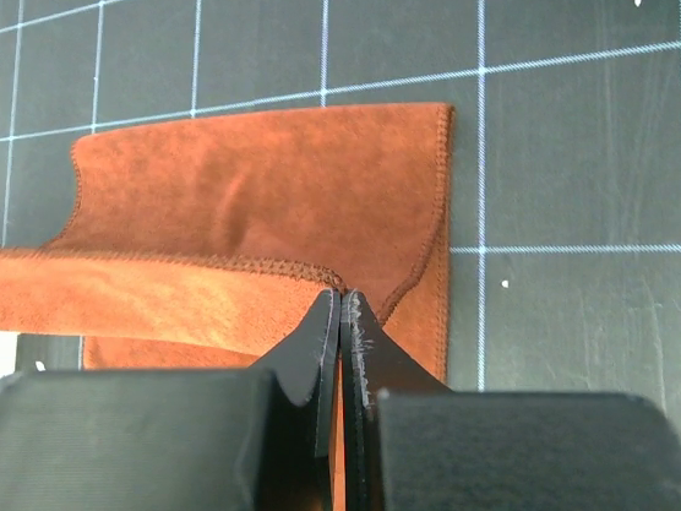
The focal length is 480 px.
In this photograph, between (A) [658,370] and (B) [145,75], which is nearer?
(A) [658,370]

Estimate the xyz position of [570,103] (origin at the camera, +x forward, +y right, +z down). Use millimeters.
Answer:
(265, 130, -86)

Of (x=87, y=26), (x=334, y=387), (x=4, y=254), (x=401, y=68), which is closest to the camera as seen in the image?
(x=334, y=387)

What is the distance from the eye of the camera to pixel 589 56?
10.33 inches

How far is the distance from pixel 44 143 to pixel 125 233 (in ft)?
0.459

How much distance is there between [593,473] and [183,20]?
1.388 ft

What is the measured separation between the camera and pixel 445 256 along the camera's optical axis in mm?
283

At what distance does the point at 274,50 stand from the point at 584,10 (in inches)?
7.91

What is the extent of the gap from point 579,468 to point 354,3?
34.3 cm

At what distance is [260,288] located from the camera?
185 millimetres

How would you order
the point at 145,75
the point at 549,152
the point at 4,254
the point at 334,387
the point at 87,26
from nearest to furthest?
1. the point at 334,387
2. the point at 4,254
3. the point at 549,152
4. the point at 145,75
5. the point at 87,26

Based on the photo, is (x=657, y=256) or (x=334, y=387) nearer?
(x=334, y=387)

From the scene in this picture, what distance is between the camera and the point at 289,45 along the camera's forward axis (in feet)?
1.106

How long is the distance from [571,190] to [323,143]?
0.153m

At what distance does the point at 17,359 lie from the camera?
1.379 ft

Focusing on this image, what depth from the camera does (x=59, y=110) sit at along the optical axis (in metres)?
0.423

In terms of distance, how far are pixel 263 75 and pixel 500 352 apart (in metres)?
0.246

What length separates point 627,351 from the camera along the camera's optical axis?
0.248 meters

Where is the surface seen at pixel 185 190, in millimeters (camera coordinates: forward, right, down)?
(357, -115, -48)

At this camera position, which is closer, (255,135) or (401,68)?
(401,68)

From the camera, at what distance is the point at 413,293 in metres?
0.287

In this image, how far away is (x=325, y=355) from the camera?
0.094 metres

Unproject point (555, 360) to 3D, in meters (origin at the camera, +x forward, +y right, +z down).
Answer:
(0.261, 0.118, 0.058)
